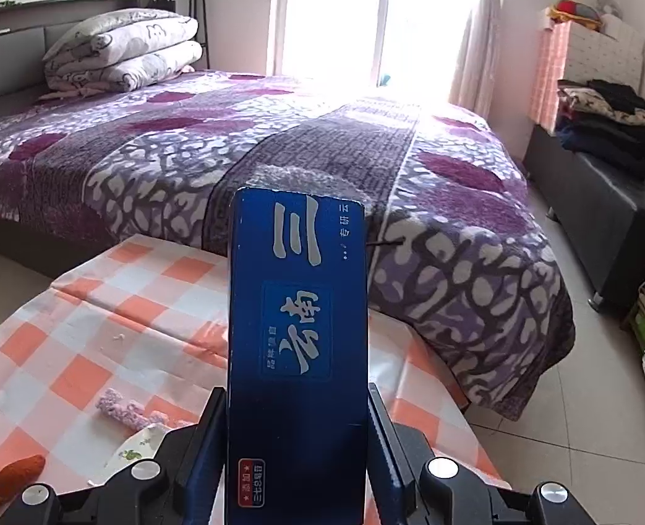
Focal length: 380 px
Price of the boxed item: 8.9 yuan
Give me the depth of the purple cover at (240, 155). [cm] 63.3 cm
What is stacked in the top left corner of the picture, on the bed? Folded patterned bedding
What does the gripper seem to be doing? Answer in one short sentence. It is holding up a blue box above a table.
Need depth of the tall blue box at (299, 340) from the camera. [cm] 9.9 cm
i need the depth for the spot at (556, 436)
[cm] 62.9 cm
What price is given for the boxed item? 8.9 yuan
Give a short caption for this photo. Gripper holding a blue box in a bedroom
